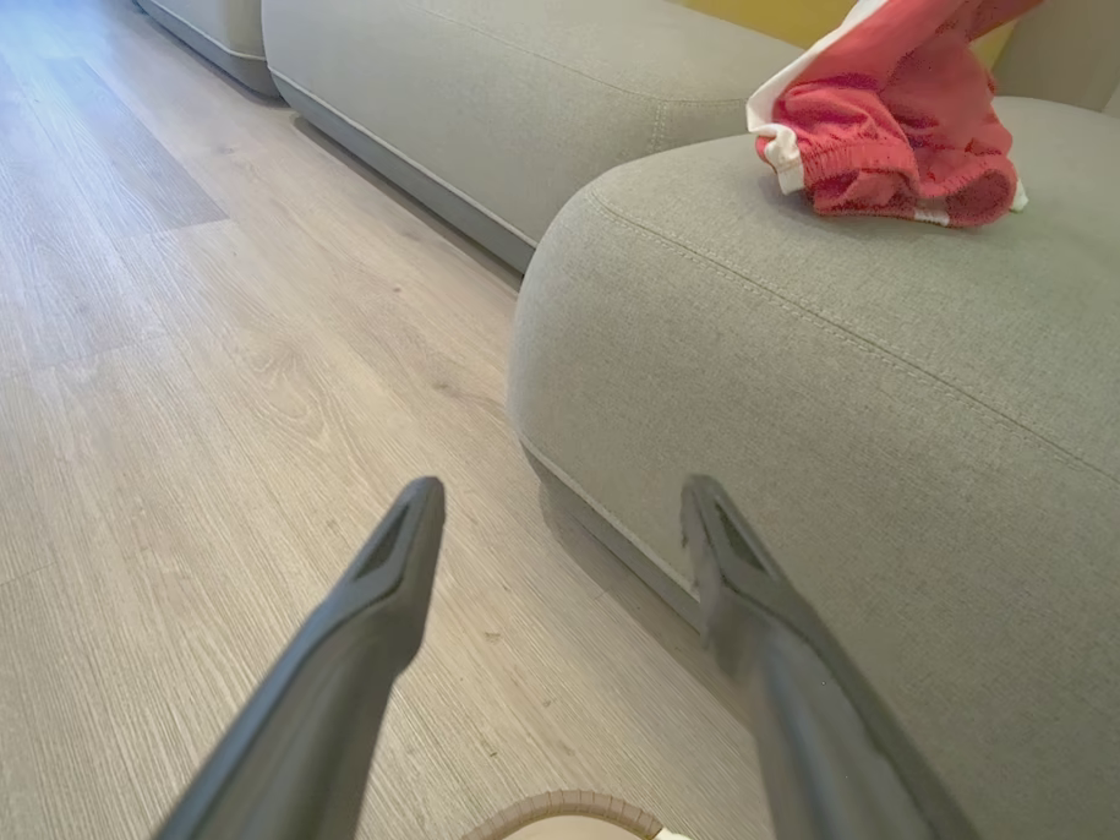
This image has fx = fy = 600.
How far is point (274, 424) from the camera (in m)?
0.68
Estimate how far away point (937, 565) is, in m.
0.30
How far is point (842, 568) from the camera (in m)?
0.34
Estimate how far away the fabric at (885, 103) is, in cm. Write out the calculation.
Physical span ≈ 14.1 cm
Edges: (754, 93), (994, 113)
Apparent span = √((994 - 754)² + (113 - 93)²) = 241 px
Depth = focal length · physical span / apparent span = 600 · 14.1 / 241 = 35.1 cm
